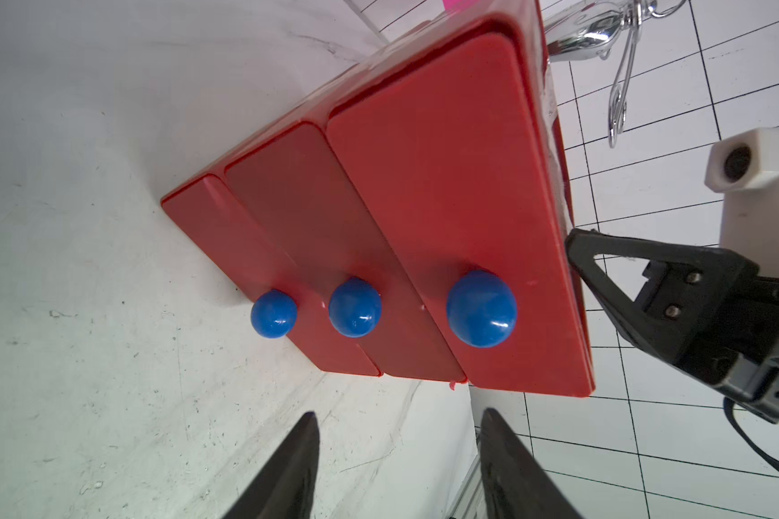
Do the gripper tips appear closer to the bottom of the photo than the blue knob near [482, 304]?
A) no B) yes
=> B)
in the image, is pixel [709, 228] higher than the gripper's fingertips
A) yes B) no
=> A)
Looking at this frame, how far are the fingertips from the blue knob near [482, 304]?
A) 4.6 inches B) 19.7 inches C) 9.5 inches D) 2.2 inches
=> D)
